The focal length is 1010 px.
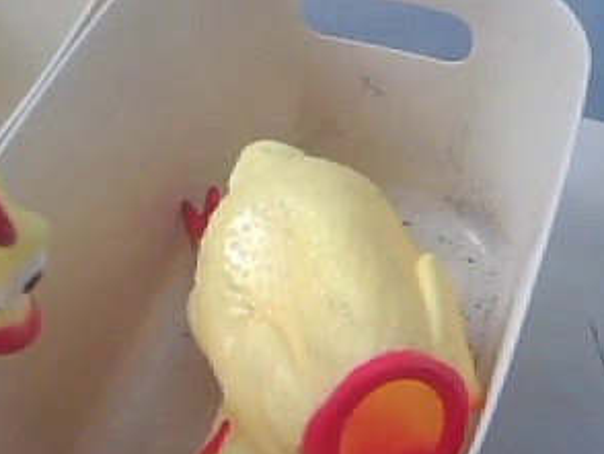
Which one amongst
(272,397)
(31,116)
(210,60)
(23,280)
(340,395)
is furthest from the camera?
(210,60)

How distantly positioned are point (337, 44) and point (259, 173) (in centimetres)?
12.2

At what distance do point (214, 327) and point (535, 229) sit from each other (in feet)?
0.389

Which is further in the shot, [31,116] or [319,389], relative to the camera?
[31,116]

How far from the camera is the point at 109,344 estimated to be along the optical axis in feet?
1.397

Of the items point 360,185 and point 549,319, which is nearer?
point 360,185

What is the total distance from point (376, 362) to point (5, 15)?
0.302 meters

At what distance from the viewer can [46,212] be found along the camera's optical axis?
36.8 cm

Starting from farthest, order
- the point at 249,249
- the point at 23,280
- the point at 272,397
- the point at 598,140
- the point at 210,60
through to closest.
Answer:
the point at 598,140 > the point at 210,60 > the point at 249,249 > the point at 272,397 > the point at 23,280

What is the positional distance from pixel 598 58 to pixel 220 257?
39.8 centimetres

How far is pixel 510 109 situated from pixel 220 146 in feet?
0.439

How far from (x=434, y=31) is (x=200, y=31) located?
18.8cm

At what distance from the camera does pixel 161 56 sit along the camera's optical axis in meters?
0.412

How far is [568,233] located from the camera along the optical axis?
478mm

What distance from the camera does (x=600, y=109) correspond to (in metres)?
0.672

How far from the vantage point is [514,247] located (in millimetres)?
443

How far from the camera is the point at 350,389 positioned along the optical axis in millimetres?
271

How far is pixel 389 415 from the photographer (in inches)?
10.79

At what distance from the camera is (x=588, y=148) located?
0.510 m

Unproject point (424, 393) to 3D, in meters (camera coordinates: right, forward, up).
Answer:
(0.034, 0.277, -0.046)

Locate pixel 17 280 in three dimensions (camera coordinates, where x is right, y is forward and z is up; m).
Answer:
(-0.051, 0.183, -0.010)

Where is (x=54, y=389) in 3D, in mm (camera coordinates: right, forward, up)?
(-94, 387, -62)
